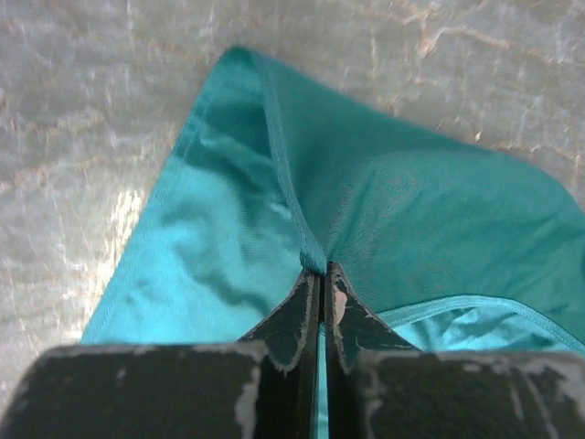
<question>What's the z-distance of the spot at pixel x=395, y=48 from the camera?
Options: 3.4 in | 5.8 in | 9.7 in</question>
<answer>9.7 in</answer>
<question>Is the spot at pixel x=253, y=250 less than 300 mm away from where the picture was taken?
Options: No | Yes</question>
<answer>Yes</answer>
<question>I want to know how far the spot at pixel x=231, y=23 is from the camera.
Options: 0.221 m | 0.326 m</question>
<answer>0.221 m</answer>
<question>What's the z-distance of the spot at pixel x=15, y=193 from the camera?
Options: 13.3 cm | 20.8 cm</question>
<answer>20.8 cm</answer>
